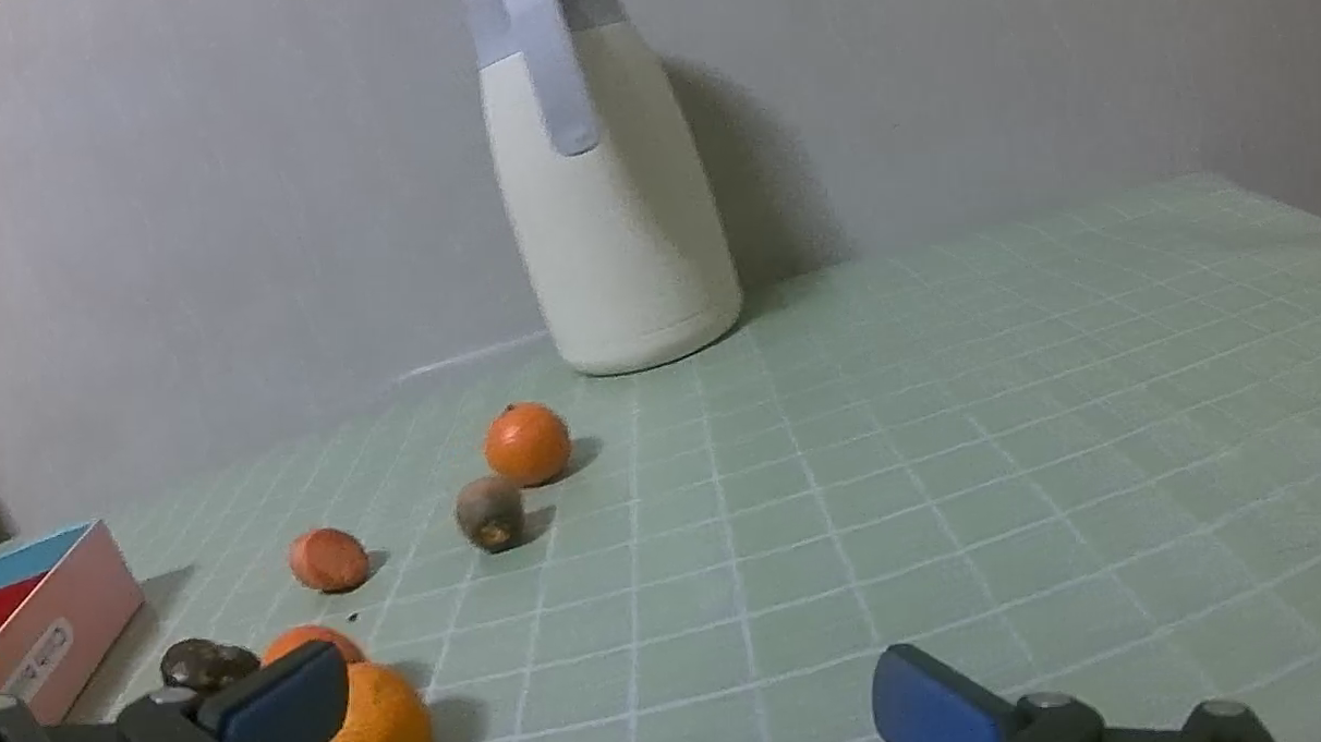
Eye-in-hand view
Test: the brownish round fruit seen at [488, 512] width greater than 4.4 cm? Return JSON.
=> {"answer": false}
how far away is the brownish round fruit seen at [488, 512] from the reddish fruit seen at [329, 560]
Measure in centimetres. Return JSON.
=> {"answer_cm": 8.3}
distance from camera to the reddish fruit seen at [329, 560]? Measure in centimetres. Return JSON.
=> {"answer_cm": 35.4}
